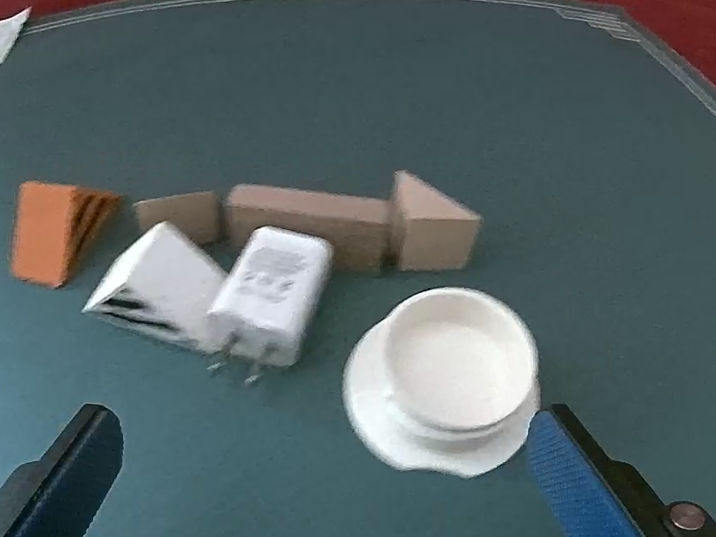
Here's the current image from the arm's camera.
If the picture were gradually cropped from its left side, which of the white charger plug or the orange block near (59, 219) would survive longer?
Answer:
The white charger plug
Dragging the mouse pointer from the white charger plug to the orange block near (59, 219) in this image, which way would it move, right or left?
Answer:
Left
